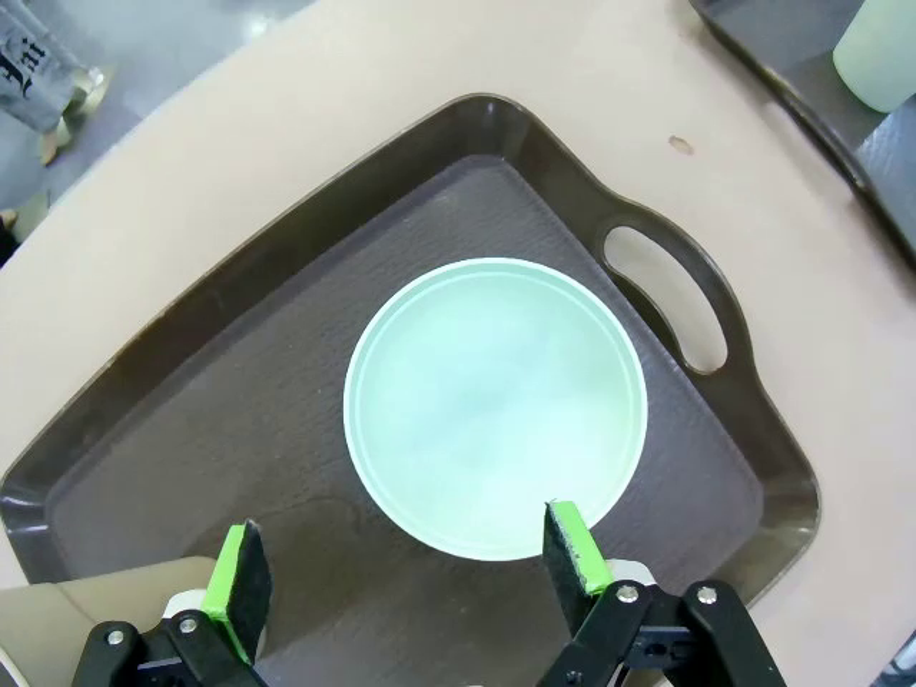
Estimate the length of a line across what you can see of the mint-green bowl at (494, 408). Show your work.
Real size ≈ 11.3 cm
Edges: (360, 477), (629, 336)
Size in the image = √((629 - 360)² + (477 - 336)²) = 304 px
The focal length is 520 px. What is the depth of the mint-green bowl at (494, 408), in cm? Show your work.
Distance = focal length × real size / size in the image = 520 × 11.3 / 304 = 19.3 cm
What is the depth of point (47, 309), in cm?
26.8
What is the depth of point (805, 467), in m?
0.208
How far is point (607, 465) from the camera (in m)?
0.184
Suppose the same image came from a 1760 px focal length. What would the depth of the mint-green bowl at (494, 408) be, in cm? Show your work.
Distance = focal length × real size / size in the image = 1760 × 11.3 / 304 = 65.4 cm
